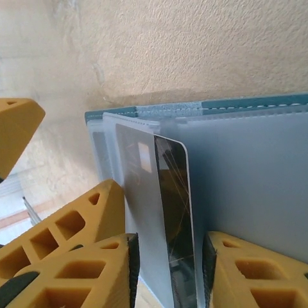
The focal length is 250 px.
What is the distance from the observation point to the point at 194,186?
89 mm

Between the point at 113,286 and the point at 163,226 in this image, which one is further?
the point at 163,226

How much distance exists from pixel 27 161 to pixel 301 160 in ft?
1.490

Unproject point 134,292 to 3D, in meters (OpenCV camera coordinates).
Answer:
(-0.007, 0.049, 0.090)

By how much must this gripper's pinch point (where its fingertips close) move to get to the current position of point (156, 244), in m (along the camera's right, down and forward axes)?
(-0.006, 0.006, 0.017)

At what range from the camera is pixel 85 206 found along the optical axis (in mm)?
114

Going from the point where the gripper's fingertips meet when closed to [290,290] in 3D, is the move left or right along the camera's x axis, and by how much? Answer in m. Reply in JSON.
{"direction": "right", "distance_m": 0.025}

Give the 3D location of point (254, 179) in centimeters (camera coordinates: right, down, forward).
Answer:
(2.8, 0.7, 6.9)

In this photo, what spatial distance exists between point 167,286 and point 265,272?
2.22 inches

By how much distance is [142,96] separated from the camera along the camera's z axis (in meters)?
0.111

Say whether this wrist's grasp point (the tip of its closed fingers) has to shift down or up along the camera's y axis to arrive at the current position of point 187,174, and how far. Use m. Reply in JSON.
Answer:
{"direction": "up", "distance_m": 0.027}

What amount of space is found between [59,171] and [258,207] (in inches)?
9.59

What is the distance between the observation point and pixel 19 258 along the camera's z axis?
0.331 feet

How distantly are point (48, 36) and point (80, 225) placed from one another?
138 millimetres

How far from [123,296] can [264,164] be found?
54 mm

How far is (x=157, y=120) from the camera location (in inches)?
3.63

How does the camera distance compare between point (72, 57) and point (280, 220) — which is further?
point (72, 57)

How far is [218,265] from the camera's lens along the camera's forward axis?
6.9 cm

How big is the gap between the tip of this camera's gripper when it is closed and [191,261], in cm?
1.1

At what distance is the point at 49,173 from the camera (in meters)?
0.323

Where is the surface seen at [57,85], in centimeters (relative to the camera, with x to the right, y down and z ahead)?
(-7.3, -5.2, 19.6)

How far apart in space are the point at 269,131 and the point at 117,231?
0.084 meters

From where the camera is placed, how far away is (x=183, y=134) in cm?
8.4

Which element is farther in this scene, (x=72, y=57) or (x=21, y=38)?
(x=21, y=38)

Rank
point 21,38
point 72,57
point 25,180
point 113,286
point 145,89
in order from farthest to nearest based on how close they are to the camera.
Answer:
point 25,180, point 21,38, point 72,57, point 145,89, point 113,286

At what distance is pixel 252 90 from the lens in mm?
68

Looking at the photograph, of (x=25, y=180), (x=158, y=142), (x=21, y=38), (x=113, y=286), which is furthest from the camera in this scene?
(x=25, y=180)
